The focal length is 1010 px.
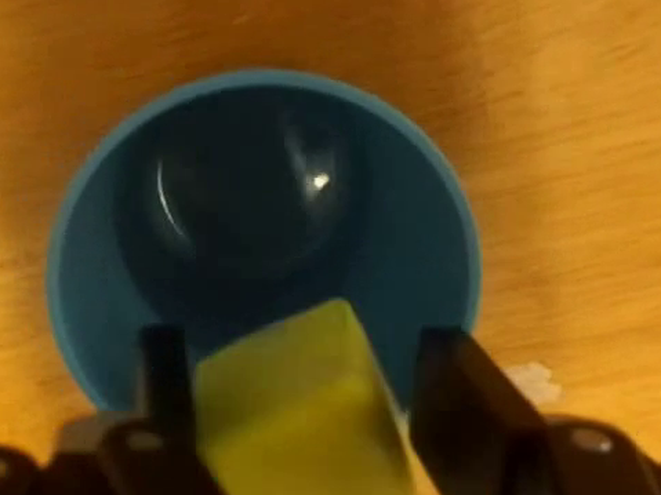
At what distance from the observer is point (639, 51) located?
26.9 centimetres

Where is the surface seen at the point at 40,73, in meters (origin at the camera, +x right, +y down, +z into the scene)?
(-0.075, -0.046, 0.258)

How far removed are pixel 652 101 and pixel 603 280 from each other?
1.84 inches

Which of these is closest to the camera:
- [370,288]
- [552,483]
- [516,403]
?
[552,483]

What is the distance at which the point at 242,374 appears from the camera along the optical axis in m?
0.17

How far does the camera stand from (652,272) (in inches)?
11.18

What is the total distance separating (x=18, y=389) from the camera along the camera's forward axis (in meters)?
0.28

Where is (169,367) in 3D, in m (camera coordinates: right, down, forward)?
(-0.024, 0.018, 0.146)

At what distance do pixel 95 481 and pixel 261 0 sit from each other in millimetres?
166

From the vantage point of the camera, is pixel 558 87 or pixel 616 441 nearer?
pixel 616 441

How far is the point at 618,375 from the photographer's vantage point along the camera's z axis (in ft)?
0.96

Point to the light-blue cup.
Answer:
(433, 188)

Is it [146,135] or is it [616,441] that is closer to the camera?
[616,441]

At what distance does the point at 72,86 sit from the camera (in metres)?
0.26

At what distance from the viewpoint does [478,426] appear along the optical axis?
147mm

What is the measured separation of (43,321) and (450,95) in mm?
125

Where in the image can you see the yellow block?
(308, 451)

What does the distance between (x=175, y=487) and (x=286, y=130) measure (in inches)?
6.54

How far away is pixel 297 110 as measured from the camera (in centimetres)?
26.4
